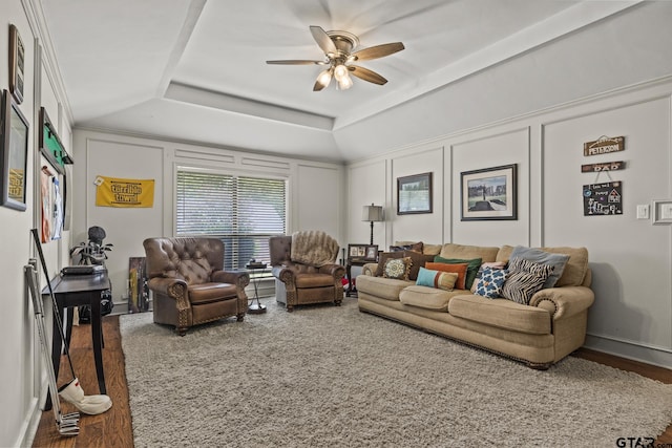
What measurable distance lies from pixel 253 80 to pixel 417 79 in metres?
1.92

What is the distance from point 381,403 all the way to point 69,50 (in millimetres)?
3304

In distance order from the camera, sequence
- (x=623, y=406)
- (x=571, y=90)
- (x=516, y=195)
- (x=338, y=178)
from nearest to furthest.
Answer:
1. (x=623, y=406)
2. (x=571, y=90)
3. (x=516, y=195)
4. (x=338, y=178)

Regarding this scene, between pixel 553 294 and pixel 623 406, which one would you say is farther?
pixel 553 294

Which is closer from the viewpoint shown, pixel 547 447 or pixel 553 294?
pixel 547 447

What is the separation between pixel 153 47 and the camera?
2838 mm

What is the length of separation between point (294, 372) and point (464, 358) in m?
1.47

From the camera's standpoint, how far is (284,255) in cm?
538

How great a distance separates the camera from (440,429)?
6.61ft

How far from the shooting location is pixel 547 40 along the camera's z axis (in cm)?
308

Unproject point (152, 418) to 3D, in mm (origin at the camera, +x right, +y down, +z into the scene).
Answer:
(-1074, 1138, 2121)

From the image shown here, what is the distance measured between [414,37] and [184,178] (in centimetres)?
383

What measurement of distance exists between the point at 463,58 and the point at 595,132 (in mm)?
1475

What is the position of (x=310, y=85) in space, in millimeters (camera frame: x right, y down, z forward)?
(-312, -1681, 4391)

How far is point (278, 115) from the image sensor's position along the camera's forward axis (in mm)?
5172

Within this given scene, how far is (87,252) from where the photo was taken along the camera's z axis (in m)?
4.23

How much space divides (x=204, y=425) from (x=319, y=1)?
9.82 feet

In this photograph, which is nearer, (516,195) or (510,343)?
(510,343)

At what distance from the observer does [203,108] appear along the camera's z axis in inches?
182

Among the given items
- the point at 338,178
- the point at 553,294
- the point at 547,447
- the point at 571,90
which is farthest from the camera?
the point at 338,178

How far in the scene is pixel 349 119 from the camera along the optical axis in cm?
550

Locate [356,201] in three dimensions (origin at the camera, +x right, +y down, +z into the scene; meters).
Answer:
(0.38, -0.41, 6.73)

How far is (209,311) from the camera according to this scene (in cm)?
395
